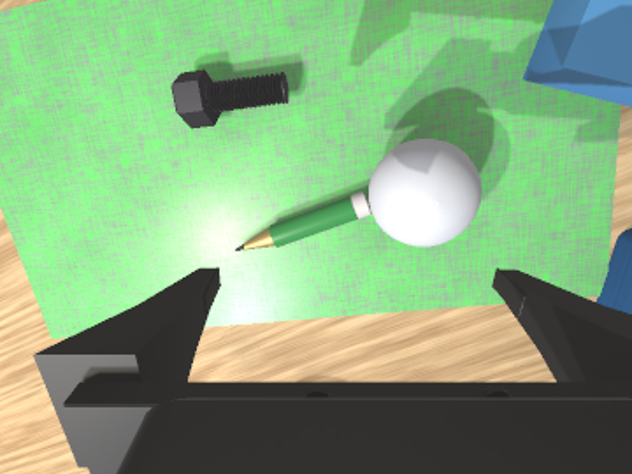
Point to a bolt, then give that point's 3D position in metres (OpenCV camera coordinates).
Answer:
(223, 95), at (-0.060, -0.090, 0.212)

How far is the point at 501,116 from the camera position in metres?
0.224

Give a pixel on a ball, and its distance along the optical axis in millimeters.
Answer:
(425, 192), 178 millimeters

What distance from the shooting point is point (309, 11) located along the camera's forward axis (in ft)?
0.706

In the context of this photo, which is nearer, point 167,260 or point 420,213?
point 420,213

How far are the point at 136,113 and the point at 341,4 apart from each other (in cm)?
16.5

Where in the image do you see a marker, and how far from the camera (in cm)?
(311, 222), 23.9 cm

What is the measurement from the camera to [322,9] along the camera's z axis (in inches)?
8.43

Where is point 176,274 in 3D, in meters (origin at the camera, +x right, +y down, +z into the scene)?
(-0.118, 0.032, 0.281)

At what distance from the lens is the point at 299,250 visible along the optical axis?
265 mm

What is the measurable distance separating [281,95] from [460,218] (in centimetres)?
13.2

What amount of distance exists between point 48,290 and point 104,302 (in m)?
0.053

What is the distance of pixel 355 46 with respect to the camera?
21.9 centimetres

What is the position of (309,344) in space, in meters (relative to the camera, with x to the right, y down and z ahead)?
(-0.006, 0.093, 0.291)

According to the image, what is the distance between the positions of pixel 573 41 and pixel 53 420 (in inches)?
20.70

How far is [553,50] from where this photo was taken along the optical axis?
18.8 cm

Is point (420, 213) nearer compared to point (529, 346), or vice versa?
point (420, 213)

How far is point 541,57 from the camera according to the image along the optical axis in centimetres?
19.9

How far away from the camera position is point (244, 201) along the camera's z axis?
257mm
